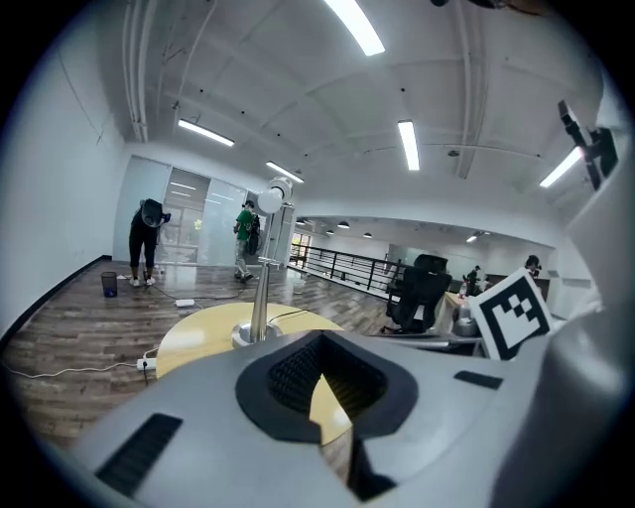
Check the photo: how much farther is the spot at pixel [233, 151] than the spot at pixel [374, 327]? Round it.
1.5 m farther.
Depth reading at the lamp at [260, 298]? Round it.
Approximately 0.4 m.
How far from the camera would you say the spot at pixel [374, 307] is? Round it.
It's roughly 3.0 m from the lens.
